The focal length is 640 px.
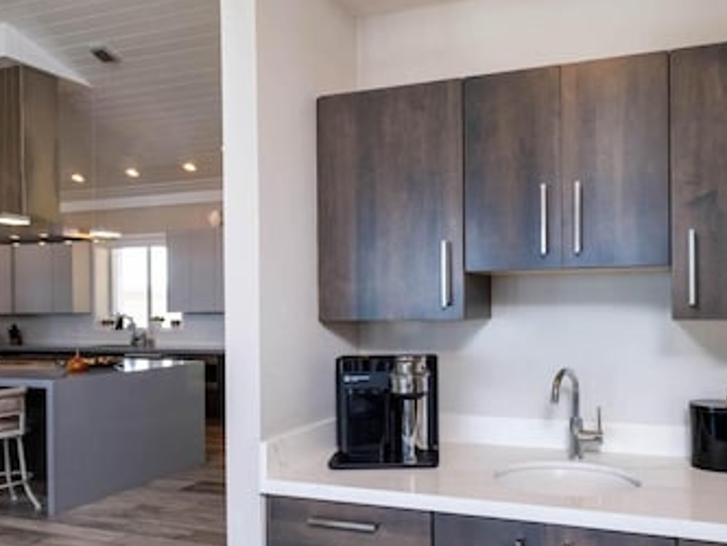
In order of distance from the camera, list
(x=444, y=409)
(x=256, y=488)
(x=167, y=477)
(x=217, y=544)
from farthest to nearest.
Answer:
(x=167, y=477), (x=217, y=544), (x=444, y=409), (x=256, y=488)

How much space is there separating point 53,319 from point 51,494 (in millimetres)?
5197

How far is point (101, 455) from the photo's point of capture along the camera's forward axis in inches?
190

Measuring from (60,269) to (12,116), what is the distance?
3.27 metres

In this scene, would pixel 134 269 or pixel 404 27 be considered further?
pixel 134 269

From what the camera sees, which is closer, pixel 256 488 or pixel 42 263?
pixel 256 488

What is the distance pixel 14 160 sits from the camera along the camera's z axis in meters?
5.70

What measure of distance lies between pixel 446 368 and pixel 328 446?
0.48m

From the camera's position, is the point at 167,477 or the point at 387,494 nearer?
the point at 387,494

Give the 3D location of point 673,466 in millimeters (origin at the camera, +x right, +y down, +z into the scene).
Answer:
(889, 554, 1702)

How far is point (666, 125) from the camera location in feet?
5.13

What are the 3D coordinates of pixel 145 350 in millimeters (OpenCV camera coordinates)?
(-2484, 924, 7885)

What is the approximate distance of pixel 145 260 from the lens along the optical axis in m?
8.61

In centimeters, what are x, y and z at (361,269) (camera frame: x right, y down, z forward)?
(0, -1, 198)

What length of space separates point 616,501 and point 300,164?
4.30 ft

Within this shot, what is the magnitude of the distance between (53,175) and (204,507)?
3.20 meters

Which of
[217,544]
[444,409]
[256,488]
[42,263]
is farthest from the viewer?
[42,263]

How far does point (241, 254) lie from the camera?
1873 mm

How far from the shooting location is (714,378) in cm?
177

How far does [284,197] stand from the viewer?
6.41 ft

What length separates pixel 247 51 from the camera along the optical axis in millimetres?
1884

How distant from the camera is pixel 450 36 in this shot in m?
2.21

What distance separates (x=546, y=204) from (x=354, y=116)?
665 mm
